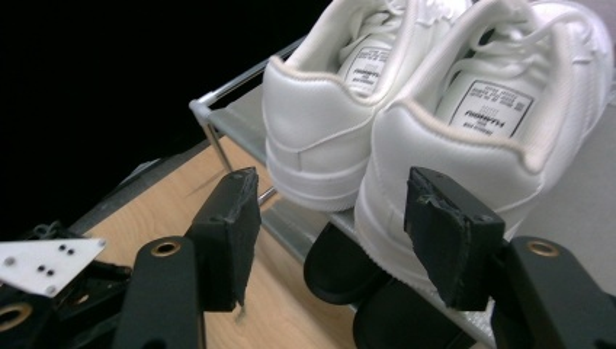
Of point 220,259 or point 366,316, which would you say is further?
point 366,316

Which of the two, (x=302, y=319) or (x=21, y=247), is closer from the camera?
(x=21, y=247)

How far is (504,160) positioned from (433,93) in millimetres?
66

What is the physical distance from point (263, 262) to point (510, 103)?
0.338 m

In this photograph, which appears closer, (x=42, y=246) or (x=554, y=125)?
(x=554, y=125)

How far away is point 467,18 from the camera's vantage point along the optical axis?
159 millimetres

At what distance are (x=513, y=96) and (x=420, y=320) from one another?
233mm

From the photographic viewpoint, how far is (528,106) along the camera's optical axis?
0.180 m

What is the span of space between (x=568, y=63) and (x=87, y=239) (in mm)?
358

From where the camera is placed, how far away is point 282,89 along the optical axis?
0.544ft

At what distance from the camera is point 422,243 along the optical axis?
0.087 m

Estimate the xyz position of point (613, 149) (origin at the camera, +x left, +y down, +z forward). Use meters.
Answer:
(-0.227, -0.019, 0.233)

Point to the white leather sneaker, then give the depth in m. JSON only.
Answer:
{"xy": [481, 146], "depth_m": 0.127}

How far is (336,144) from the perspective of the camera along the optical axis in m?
0.180

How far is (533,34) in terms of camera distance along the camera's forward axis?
174 millimetres

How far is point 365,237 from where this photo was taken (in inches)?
7.42

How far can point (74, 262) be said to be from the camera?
0.262m

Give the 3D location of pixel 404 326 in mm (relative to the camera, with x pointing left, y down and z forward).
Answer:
(-97, 152, 314)
